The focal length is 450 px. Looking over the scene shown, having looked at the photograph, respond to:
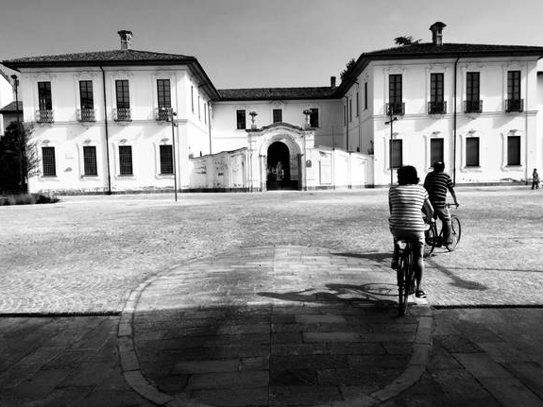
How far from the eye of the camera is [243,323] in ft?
15.0

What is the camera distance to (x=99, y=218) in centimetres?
1551

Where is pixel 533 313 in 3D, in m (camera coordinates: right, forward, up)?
(2.79, 4.78, -1.18)

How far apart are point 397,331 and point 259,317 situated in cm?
139

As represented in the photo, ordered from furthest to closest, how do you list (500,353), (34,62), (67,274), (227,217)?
(34,62)
(227,217)
(67,274)
(500,353)

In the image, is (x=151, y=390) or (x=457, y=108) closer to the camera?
(x=151, y=390)

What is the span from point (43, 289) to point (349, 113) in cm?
3751

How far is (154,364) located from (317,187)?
99.5 ft

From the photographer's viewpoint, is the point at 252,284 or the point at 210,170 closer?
the point at 252,284

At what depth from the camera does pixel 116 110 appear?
33284mm

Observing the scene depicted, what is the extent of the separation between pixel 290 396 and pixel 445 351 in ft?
4.94

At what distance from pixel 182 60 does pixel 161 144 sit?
20.5 feet

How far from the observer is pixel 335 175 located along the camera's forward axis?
3378 centimetres

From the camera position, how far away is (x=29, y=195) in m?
26.0

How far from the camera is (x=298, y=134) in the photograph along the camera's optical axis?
109ft

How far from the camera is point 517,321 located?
4.54 metres

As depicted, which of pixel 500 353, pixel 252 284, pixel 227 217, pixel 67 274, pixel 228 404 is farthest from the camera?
pixel 227 217

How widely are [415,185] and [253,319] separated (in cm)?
230

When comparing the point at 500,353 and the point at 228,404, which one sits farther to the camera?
the point at 500,353

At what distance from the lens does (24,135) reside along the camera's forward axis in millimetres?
31944

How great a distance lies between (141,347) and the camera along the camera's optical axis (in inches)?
161

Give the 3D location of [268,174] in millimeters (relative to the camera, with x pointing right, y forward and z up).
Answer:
(-228, 37194, 2409)

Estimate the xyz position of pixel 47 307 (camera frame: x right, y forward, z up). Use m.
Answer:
(-2.62, 5.33, -1.22)
